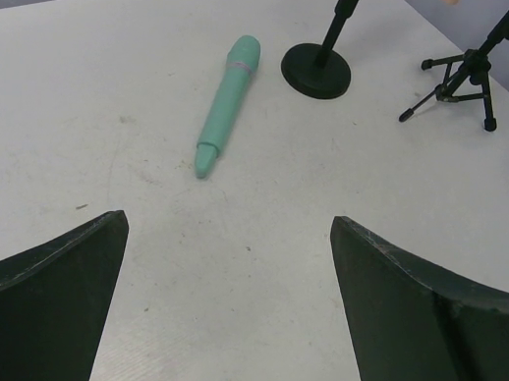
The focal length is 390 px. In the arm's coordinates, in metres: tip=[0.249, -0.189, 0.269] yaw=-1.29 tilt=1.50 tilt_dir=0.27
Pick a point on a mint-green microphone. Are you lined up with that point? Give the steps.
Mint-green microphone: at (243, 60)
Where the gripper would land, going straight down: (182, 352)
Gap right in the image ≈ 0.043 m
Gap up in the image ≈ 0.360 m
Image right, in the arm's axes = (cos(yaw), sin(yaw)) = (cos(-1.29), sin(-1.29)) = (0.277, -0.961)
Image up, in the arm's axes = (-sin(yaw), cos(yaw)) = (0.961, 0.277)
Move = gap right × image right + gap up × image up = 0.043 × (0.277, -0.961) + 0.360 × (0.961, 0.277) = (0.358, 0.058) m
New position = tip + move = (0.249, -0.189) + (0.358, 0.058) = (0.607, -0.131) m
Length of the move = √(0.358² + 0.058²) = 0.363 m
Lined up (within 0.02 m)? 0.363 ≥ 0.02, so no
